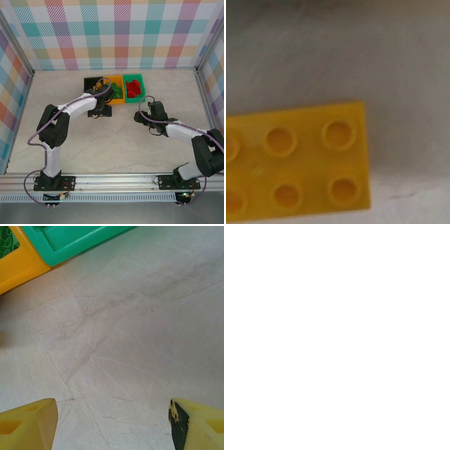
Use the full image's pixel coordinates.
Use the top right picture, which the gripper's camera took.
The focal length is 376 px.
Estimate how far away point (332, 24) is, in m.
0.118
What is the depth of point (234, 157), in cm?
10.6
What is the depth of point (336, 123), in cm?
10.5
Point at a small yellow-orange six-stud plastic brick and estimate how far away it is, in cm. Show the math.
Position in the image: (283, 162)
Opposite edges: (279, 110), (290, 216)
Apparent size = sqrt((290 - 279)**2 + (216 - 110)**2) = 107 px
Real size ~ 3.1 cm
Distance from the camera = focal length * real size / apparent size = 376 * 3.1 / 107 = 10.9 cm
